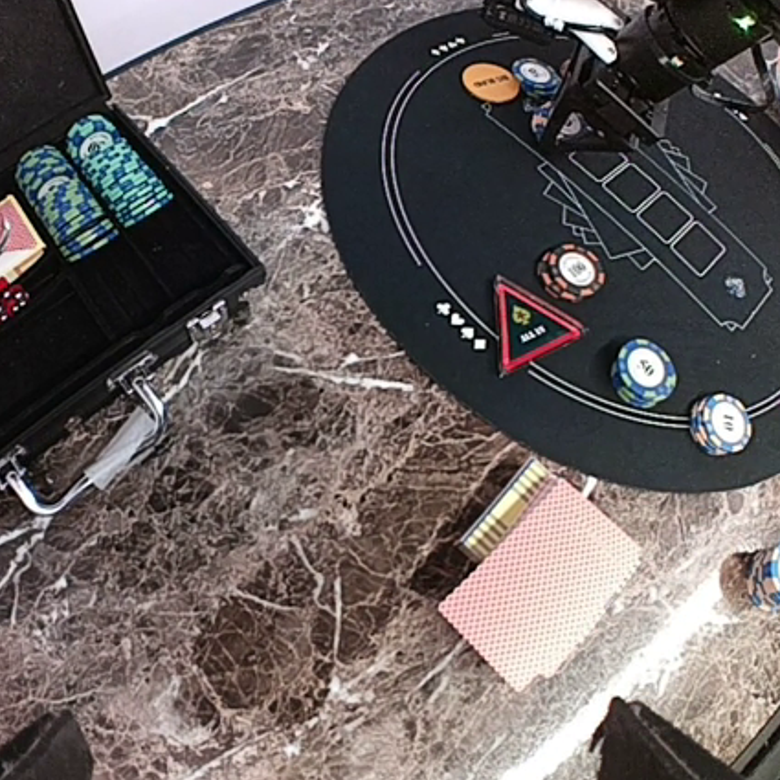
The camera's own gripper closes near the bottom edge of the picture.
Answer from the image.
1. how far to the red triangle marker near column 534, row 329 from the fingertips
Measure in centimeters.
34.0
2. Is the red-backed card deck near column 542, row 590 less than 10 cm from the gripper's fingertips? Yes or no?
No
